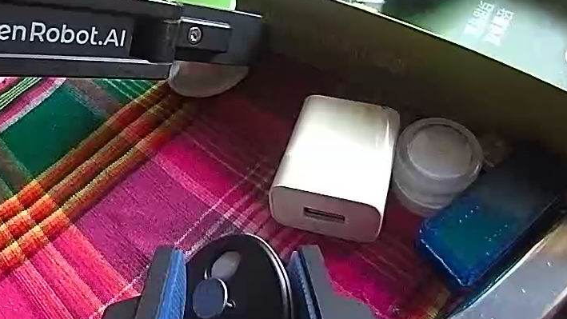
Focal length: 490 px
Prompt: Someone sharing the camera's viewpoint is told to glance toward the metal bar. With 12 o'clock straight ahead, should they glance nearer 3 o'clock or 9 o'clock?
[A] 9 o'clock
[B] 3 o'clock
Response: [B]

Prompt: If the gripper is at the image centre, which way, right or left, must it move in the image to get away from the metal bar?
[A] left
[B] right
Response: [A]

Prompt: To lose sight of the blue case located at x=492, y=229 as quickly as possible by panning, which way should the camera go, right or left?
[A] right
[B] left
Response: [B]

